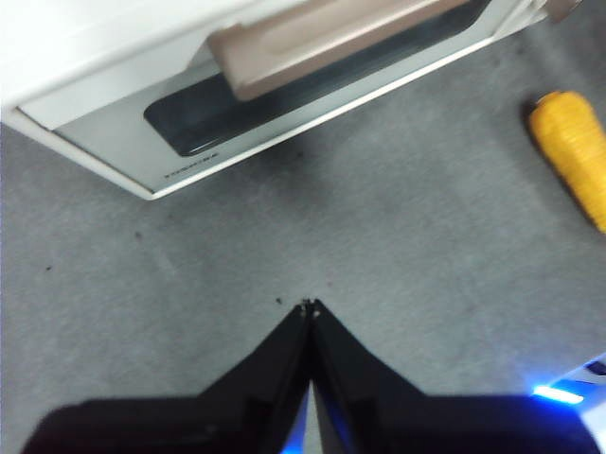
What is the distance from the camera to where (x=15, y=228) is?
34.2 centimetres

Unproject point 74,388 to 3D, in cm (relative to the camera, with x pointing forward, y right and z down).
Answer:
(32.7, -17.8, 12.2)

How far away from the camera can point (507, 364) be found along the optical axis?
1.124ft

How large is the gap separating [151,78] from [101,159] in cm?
7.0

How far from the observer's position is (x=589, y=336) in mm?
349

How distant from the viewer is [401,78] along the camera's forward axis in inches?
13.06

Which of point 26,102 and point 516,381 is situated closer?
point 26,102

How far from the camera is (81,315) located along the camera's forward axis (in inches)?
13.17

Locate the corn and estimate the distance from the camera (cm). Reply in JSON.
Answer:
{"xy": [572, 156], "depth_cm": 34.4}

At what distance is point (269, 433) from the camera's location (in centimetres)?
7.1

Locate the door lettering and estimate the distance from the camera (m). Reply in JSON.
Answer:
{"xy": [192, 165], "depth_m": 0.293}

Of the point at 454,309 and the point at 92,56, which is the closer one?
the point at 92,56

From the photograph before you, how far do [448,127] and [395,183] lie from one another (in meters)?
0.069

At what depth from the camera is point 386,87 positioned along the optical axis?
33.4 centimetres

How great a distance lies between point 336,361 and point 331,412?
0.010 m

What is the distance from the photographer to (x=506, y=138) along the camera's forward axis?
370 millimetres

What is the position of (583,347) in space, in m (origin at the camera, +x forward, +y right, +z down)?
(0.347, 0.220, 0.097)

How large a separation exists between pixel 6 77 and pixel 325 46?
11.6 cm

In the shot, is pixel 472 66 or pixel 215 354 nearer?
pixel 215 354

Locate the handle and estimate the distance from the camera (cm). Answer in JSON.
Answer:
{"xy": [331, 43], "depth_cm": 16.9}
